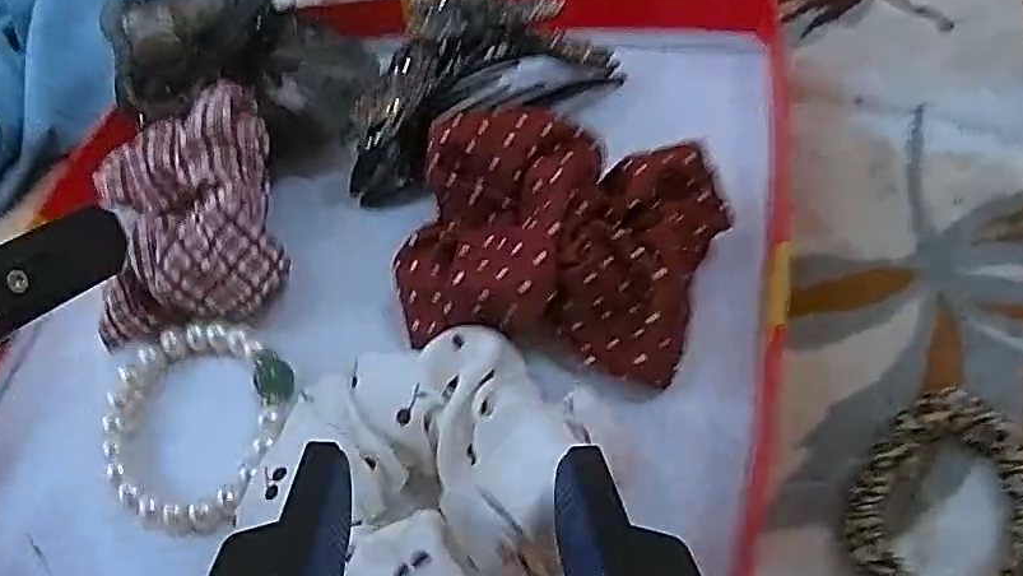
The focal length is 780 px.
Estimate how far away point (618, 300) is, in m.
0.19
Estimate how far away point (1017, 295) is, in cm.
18.3
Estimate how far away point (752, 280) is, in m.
0.21
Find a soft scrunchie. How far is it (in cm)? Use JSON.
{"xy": [535, 242], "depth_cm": 19.0}
